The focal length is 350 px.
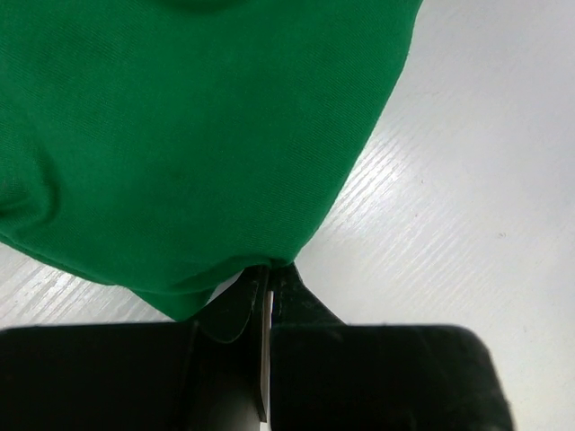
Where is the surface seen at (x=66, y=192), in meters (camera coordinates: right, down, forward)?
(-0.079, -0.010, 0.123)

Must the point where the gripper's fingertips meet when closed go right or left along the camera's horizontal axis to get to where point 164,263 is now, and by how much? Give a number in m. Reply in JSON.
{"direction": "left", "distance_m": 0.042}

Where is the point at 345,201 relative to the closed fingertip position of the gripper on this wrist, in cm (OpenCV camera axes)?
(3.1, -2.5, 0.8)

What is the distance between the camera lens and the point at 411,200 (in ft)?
0.548

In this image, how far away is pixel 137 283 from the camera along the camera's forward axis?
134 millimetres

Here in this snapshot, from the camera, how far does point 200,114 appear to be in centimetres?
12.8

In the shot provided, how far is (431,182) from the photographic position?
16.8 centimetres

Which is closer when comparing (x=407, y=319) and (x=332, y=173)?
(x=332, y=173)

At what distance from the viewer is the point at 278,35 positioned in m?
0.127

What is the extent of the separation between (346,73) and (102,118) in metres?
0.090

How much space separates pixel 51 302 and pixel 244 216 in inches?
3.19

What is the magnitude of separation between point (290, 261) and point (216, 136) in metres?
0.056

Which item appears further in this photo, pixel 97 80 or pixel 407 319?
pixel 407 319

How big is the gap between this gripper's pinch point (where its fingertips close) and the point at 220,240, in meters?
0.027

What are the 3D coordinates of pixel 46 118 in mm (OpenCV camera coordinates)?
(-83, -35, 118)

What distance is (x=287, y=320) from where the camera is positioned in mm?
78

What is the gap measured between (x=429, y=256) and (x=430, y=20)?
10.8 centimetres

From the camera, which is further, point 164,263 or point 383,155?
point 383,155

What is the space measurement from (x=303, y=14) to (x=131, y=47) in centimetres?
6.2

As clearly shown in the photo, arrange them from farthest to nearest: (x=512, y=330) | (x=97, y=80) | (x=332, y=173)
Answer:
(x=512, y=330) > (x=332, y=173) > (x=97, y=80)

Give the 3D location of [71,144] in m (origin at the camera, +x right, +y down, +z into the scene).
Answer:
(-0.076, -0.027, 0.121)

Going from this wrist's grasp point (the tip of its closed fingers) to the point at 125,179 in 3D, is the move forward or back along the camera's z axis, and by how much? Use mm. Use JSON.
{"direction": "back", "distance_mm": 24}

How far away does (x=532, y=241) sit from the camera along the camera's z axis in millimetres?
194

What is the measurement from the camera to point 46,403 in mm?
29

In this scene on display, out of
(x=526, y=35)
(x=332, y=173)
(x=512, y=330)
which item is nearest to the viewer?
(x=332, y=173)

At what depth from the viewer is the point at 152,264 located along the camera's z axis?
5.23 inches

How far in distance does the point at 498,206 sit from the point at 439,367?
0.180 metres
